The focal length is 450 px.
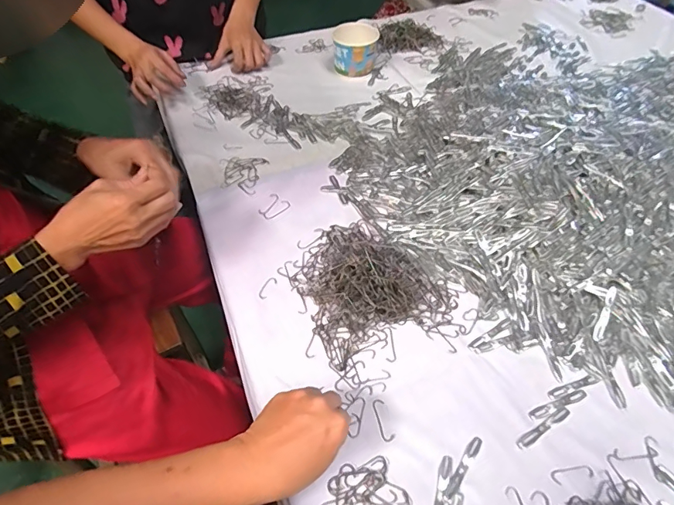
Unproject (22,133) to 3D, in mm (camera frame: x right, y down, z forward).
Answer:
(-406, -153, 577)

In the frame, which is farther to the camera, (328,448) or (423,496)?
(423,496)

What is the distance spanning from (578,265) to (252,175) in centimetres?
47.8

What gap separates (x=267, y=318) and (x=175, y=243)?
0.995 feet

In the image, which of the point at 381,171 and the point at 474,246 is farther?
the point at 381,171

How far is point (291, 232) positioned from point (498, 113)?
1.374ft

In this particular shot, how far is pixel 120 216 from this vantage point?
1.464ft

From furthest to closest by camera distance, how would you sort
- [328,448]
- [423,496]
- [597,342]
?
1. [597,342]
2. [423,496]
3. [328,448]

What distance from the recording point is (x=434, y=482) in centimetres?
42.1

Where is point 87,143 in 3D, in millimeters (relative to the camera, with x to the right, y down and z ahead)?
(-311, -136, 555)

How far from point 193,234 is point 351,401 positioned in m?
0.435

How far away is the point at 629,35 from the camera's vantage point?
3.340 feet

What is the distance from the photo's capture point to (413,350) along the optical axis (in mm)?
512

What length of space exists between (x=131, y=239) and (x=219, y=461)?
25.0 centimetres

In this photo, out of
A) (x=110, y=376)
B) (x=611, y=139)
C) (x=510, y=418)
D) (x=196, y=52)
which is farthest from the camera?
(x=196, y=52)

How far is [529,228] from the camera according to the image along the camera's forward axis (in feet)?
1.880

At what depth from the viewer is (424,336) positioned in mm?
523

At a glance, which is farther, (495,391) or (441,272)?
(441,272)

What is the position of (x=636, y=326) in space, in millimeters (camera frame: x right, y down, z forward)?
(346, 85, 515)

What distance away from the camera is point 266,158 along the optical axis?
28.93 inches

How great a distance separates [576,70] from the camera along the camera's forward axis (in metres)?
0.913

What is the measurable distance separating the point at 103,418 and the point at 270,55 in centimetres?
73.3

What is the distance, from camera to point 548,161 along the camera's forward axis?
0.623 meters
